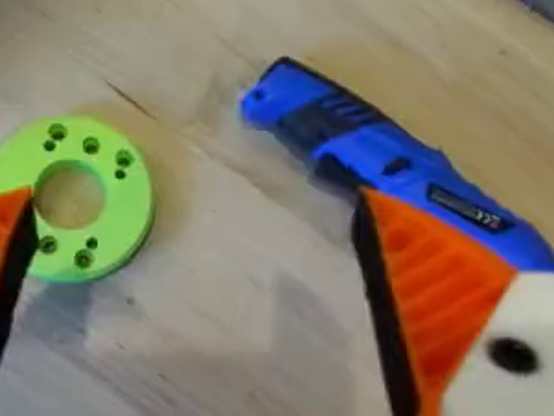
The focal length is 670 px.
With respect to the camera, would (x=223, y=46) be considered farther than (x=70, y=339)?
Yes

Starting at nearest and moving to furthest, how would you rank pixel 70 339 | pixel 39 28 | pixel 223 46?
pixel 70 339 → pixel 39 28 → pixel 223 46

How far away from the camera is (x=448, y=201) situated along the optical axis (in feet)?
1.19

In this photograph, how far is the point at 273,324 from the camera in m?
0.38

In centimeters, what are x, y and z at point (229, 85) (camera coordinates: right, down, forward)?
(-2.9, -7.3, 39.9)

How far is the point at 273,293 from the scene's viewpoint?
1.248 feet

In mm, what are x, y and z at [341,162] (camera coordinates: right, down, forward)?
(33, -24, 367)

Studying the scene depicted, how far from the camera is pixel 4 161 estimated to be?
33.3 cm

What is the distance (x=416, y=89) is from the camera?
0.43m

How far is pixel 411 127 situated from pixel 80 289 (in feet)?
0.73

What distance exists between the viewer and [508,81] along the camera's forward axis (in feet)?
1.50

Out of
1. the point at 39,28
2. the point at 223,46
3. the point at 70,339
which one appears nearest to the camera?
the point at 70,339

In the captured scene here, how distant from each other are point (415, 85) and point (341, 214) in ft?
0.33

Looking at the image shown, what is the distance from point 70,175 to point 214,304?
0.10 meters

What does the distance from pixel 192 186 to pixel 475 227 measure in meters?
0.15

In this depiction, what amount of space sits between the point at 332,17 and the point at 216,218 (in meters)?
0.15

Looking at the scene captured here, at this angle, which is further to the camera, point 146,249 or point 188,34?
point 188,34

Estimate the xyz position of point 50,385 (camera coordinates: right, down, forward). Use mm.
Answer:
(-115, 91, 335)

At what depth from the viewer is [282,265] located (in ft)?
1.26

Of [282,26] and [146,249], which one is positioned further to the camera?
[282,26]

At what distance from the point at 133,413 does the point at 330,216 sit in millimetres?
155

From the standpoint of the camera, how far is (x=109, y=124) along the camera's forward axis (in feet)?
1.22

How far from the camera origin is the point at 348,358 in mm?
385
